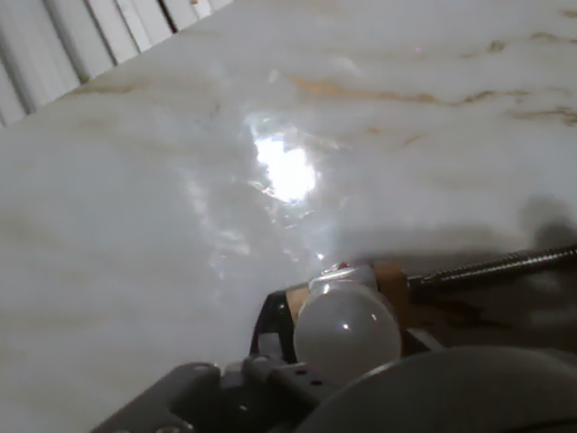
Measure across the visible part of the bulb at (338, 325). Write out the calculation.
Real size ≈ 4.4 cm
Edges: (294, 346), (387, 302)
Apparent size = √((387 - 294)² + (346 - 302)²) = 103 px
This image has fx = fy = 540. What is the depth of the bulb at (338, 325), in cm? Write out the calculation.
Distance from the camera = focal length · real size / apparent size = 540 · 4.4 / 103 = 23.1 cm
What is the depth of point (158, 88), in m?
0.370
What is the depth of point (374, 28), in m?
0.352
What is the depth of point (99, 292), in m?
0.374
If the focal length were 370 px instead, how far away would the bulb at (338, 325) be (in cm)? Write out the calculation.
Distance from the camera = focal length · real size / apparent size = 370 · 4.4 / 103 = 15.8 cm
